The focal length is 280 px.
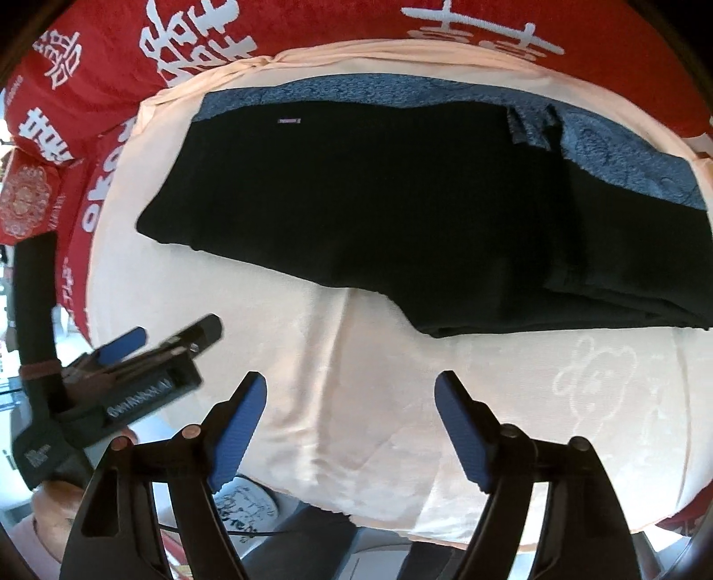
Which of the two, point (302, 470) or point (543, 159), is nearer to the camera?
point (543, 159)

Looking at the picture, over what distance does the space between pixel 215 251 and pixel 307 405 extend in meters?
0.155

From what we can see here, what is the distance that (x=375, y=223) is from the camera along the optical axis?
17.7cm

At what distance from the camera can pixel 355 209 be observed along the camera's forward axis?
182 millimetres

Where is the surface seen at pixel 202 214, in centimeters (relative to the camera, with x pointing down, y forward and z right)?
(-8.5, 22.1, -13.8)

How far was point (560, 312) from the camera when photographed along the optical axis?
13.7cm

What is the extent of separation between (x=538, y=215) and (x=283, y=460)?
286mm

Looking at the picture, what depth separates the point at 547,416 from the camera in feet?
0.481

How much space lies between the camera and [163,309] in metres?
0.251

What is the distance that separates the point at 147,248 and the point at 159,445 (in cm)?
29.7

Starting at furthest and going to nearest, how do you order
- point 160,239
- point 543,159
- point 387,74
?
point 160,239 → point 387,74 → point 543,159

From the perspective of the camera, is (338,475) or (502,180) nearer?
(502,180)

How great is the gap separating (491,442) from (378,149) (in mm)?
193

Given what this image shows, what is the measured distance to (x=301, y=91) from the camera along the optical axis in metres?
0.199

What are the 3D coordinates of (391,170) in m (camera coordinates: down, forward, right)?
(-0.094, 0.175, 0.029)

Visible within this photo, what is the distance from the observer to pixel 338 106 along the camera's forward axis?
7.47 inches

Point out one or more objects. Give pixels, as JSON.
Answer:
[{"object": "blanket", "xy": [490, 401]}]

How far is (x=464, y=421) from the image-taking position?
8.1 cm
